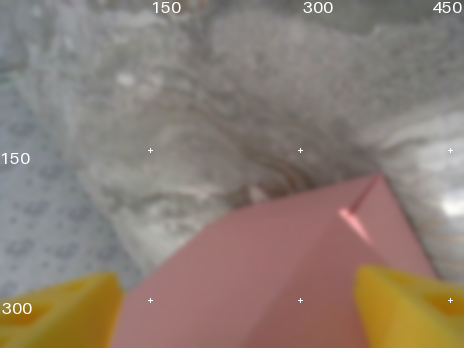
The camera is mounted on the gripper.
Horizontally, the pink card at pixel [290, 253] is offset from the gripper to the right.
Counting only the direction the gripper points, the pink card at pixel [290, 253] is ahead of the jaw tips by 2.6 cm.
